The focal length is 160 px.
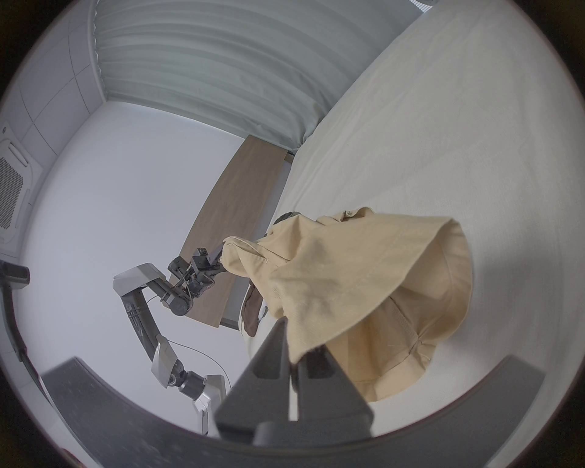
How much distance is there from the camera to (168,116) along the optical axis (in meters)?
1.062

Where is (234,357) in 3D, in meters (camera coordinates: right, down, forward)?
(-0.382, 0.818, 0.848)

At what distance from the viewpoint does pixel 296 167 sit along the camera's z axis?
1.052 meters

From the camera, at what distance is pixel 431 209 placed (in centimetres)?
14.6

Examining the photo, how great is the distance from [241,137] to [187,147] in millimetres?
493

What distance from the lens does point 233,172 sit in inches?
44.47

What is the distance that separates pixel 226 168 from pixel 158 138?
0.772 meters

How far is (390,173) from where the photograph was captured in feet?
0.752

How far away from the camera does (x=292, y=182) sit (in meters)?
0.972

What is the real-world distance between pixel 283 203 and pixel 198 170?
78.5 centimetres

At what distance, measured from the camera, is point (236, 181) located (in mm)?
1121

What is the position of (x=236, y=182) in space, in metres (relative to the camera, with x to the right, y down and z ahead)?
(-0.419, -0.387, 1.119)

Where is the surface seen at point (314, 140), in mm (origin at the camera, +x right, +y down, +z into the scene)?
(144, -587, 899)

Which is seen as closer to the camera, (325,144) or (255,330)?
(255,330)

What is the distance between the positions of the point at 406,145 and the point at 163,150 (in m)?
1.606

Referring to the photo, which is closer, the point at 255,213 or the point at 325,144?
the point at 325,144

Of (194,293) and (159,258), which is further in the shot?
(159,258)

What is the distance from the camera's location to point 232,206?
1065 millimetres

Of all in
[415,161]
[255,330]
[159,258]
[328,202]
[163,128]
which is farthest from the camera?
[163,128]

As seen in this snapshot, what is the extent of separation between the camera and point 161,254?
863 mm

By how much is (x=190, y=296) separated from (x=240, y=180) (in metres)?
0.932

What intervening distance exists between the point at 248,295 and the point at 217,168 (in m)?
1.036

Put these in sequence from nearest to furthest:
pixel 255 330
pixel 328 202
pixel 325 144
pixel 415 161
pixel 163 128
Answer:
pixel 415 161, pixel 328 202, pixel 255 330, pixel 325 144, pixel 163 128
